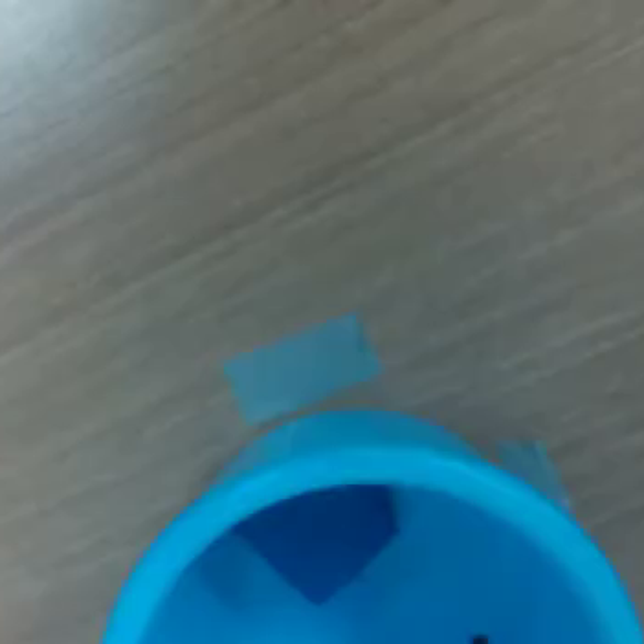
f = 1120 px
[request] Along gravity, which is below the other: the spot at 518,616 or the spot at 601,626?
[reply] the spot at 518,616
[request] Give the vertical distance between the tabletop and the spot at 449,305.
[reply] 0.0 centimeters
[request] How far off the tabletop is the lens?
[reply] 25.6 centimeters
